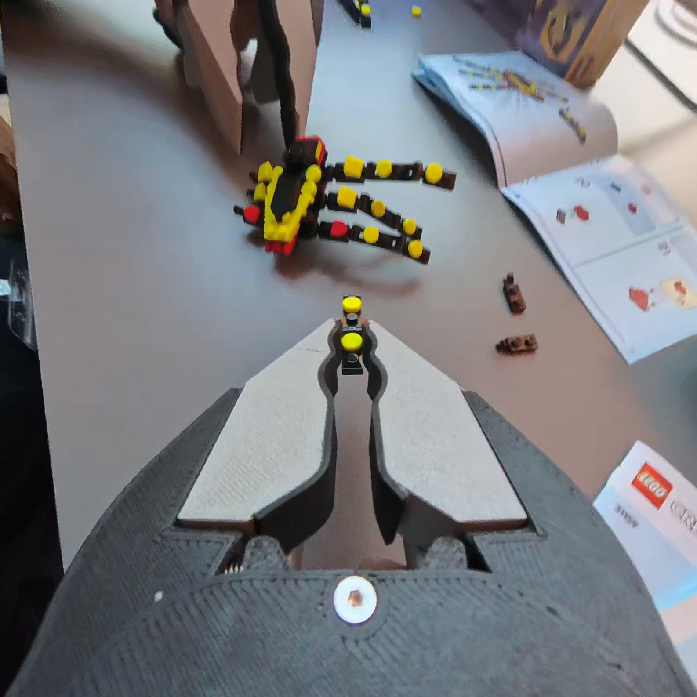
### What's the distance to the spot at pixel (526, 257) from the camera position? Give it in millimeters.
213 mm

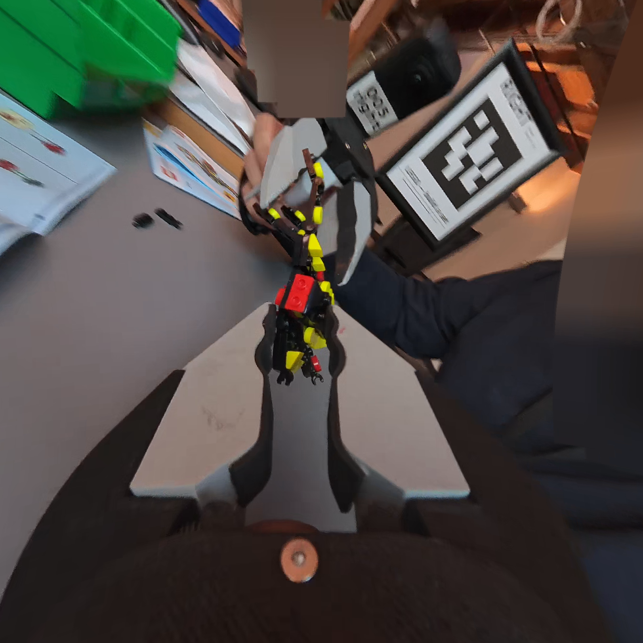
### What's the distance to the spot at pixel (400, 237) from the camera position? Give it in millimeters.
1615 mm

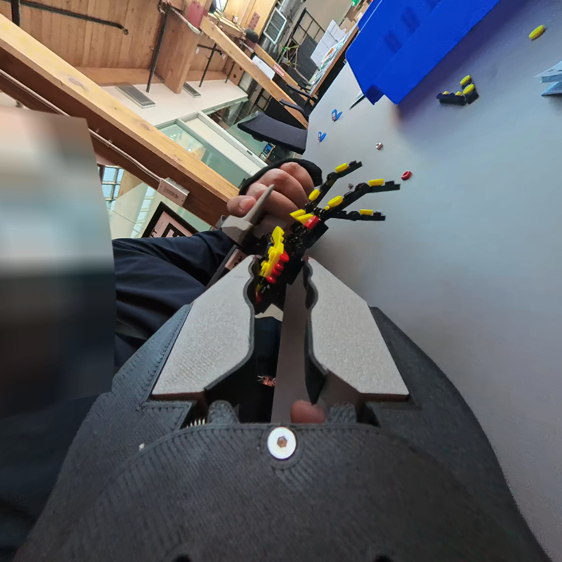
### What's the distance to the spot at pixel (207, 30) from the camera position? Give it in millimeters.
4047 mm

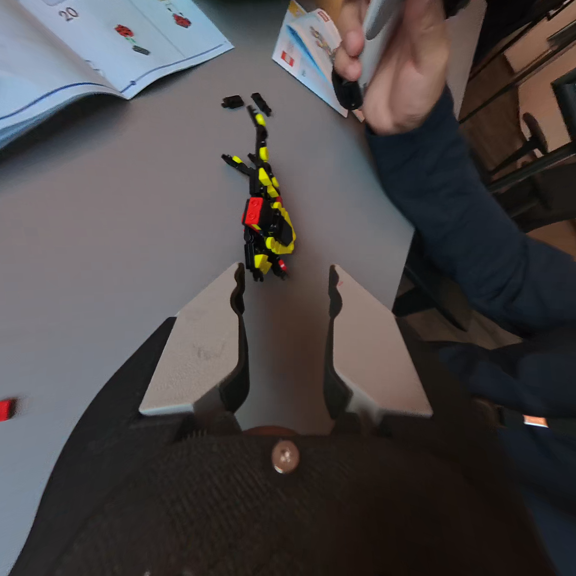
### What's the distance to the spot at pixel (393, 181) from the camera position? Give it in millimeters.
276 mm

